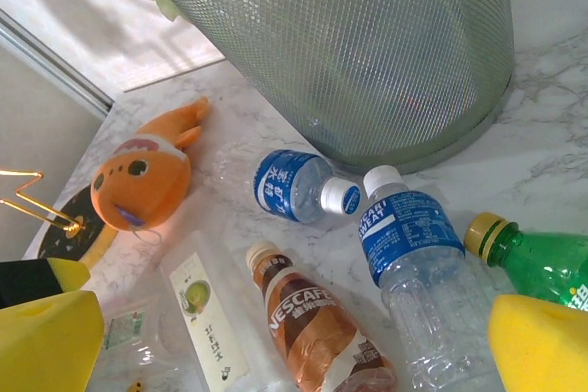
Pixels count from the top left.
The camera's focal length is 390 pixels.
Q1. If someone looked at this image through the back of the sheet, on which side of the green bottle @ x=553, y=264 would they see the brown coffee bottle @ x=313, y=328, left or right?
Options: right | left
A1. right

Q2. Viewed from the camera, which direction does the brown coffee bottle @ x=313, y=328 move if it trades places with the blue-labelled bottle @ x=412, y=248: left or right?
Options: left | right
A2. right

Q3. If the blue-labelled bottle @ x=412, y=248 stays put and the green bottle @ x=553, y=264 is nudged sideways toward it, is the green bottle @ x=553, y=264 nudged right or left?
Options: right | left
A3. left

